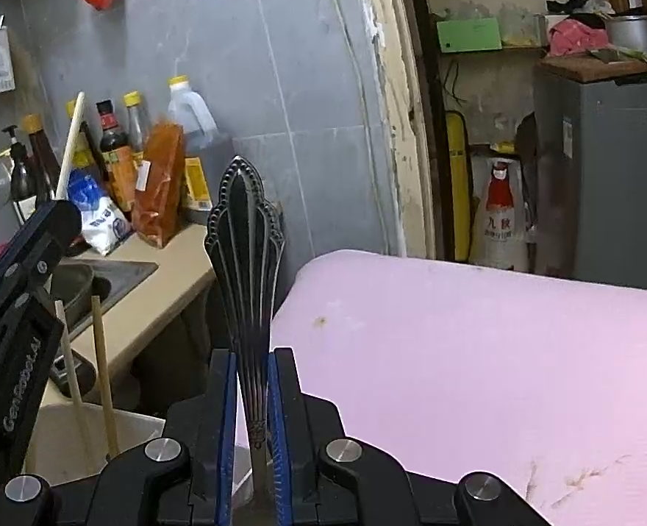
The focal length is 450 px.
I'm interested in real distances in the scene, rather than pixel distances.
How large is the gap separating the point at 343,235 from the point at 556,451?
56.9 cm

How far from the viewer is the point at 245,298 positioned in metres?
0.11

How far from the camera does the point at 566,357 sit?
0.34m

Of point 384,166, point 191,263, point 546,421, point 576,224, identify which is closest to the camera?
point 546,421

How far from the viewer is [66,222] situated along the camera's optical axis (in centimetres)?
17.5

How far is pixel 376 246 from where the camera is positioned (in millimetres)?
779

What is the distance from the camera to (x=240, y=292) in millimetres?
113

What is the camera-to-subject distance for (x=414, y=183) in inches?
27.97

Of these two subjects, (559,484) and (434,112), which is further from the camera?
(434,112)

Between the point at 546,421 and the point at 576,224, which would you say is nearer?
the point at 546,421

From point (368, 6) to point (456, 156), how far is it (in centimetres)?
109.7

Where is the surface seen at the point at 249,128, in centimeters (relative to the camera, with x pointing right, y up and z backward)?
(-12.2, 22.9, -73.8)

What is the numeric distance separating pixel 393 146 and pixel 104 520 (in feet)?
2.25

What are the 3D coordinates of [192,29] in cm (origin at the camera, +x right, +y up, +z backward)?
(-20.9, 39.7, -67.2)

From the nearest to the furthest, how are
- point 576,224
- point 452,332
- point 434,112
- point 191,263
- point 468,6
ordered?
point 452,332
point 191,263
point 576,224
point 434,112
point 468,6

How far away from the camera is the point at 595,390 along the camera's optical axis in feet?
0.98

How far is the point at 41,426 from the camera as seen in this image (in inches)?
7.57

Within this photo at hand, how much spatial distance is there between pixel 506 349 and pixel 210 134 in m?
0.54

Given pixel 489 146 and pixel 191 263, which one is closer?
pixel 191 263

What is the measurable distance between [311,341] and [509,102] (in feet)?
5.61

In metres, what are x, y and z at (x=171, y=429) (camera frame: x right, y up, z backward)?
(-0.030, -0.035, -0.086)

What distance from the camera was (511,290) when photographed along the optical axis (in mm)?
429

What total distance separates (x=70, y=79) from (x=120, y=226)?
1.204ft
